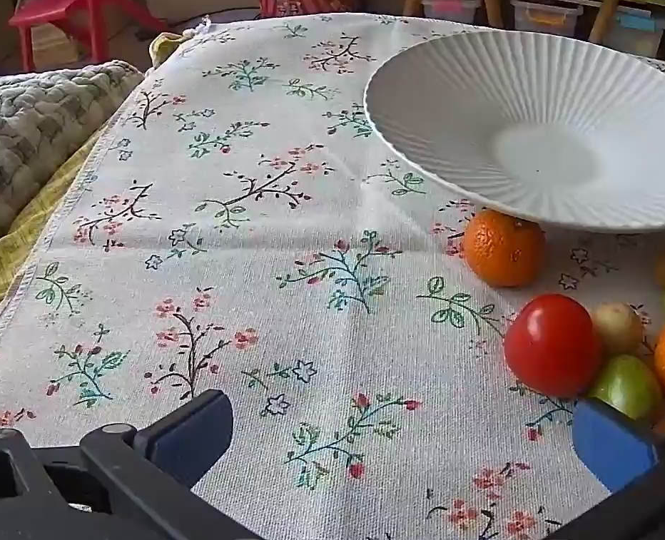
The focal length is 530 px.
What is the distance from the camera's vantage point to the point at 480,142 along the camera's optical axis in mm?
292

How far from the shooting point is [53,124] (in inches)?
13.80

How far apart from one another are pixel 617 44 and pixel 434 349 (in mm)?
1203

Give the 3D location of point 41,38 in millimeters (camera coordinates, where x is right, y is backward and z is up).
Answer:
(-885, -1303, 674)

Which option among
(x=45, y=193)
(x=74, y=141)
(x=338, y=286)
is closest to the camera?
(x=338, y=286)

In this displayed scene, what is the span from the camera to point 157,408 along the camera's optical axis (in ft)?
0.657

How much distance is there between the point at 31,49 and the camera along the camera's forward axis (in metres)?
1.180

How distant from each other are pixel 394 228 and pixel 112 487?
19.8 cm

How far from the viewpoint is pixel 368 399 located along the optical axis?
0.649 feet

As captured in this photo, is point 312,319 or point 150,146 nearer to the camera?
point 312,319

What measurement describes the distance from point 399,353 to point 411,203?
0.090 meters

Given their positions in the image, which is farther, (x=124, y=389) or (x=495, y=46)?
(x=495, y=46)

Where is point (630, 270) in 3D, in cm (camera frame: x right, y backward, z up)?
(14.1, -22.6, 0.0)

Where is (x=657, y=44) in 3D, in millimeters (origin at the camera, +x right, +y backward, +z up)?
(760, -1020, 553)

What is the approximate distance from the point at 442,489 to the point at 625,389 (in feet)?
0.243

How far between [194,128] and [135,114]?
52 mm

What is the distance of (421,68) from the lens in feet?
1.017

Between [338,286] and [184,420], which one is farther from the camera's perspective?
[338,286]

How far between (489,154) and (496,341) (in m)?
0.123

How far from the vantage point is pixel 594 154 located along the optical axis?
0.283 metres

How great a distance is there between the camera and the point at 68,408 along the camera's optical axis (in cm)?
20.1

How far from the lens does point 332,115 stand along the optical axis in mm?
338

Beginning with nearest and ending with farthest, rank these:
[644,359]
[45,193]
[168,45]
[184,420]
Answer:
1. [184,420]
2. [644,359]
3. [45,193]
4. [168,45]
